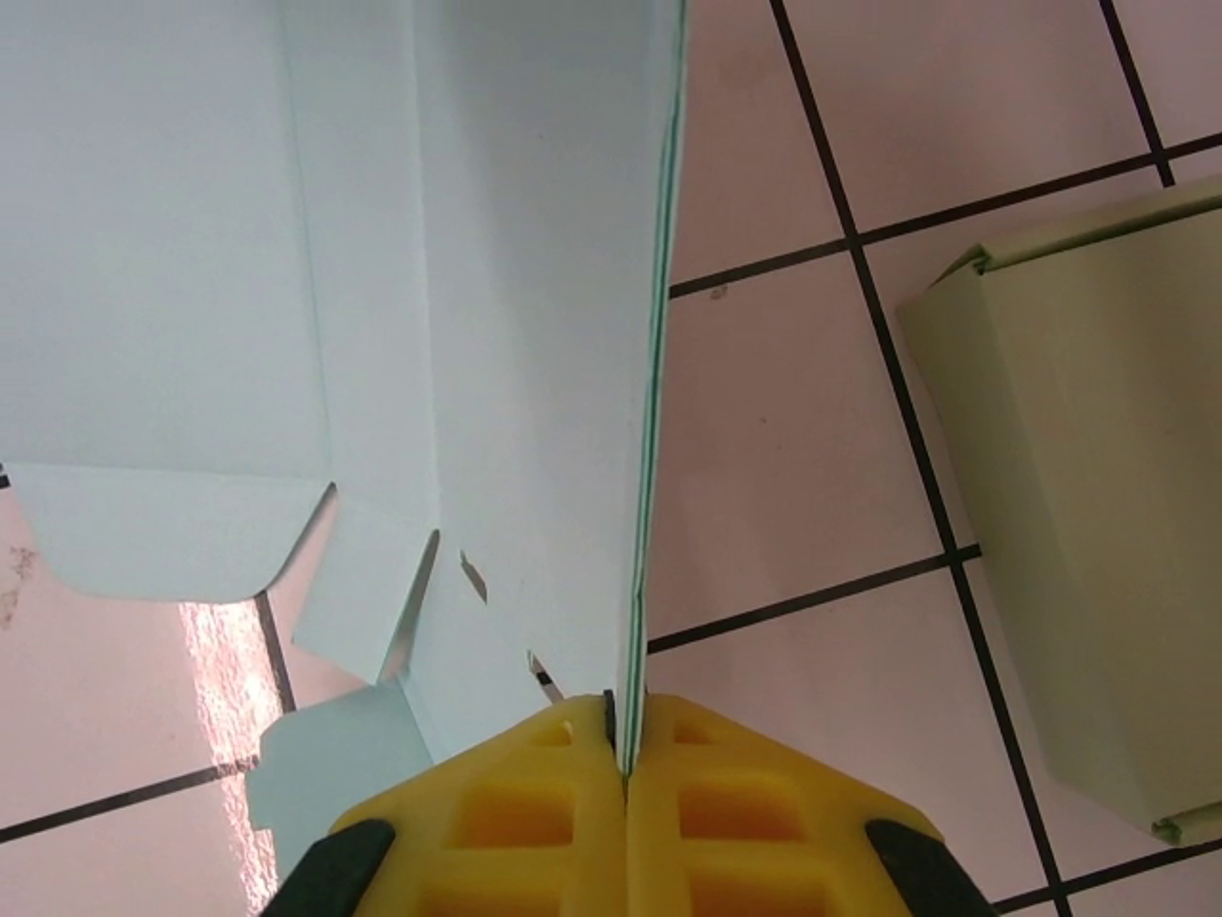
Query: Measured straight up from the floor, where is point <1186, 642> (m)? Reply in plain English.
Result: Relative to the floor, the height of point <1186, 642> is 0.040 m.
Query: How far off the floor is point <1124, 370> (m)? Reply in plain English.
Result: Point <1124, 370> is 0.040 m above the floor.
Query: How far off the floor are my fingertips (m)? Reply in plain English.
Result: The tool tip's height over the floor is 0.128 m.
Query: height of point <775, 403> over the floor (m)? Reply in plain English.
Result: Point <775, 403> is 0.000 m above the floor.
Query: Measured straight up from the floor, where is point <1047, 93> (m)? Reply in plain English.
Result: Measured up from the floor, point <1047, 93> is at 0.000 m.
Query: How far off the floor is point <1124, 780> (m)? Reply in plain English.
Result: Relative to the floor, the height of point <1124, 780> is 0.035 m.
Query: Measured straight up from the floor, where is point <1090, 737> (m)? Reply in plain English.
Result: Relative to the floor, the height of point <1090, 737> is 0.027 m.
